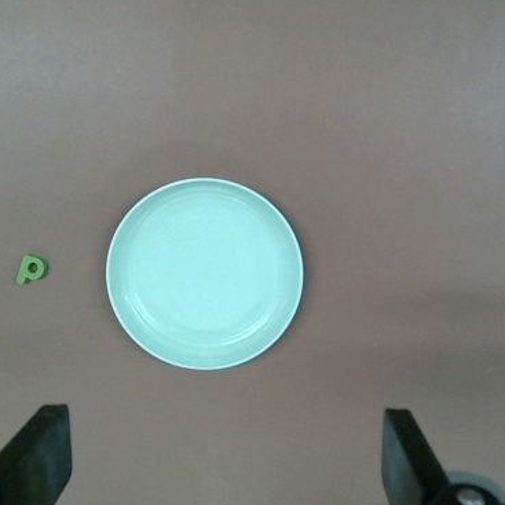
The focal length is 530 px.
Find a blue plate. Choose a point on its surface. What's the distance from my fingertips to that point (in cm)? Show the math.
Where the fingertips would meet: at (231, 420), depth ≈ 16.4 cm
Blue plate: at (202, 258), depth ≈ 55.6 cm
Forward = object depth − fingertip depth = 55.6 − 16.4 = 39.2 cm
Right of the fingertips ≈ -5.5 cm
Down from the fingertips ≈ -2.7 cm
Straight-line distance = √(forward² + right² + down²) = √(39.2² + (-5.5)² + (-2.7)²) = 39.7 cm
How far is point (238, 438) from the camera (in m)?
0.59
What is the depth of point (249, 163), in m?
0.55
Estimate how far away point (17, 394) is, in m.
0.58
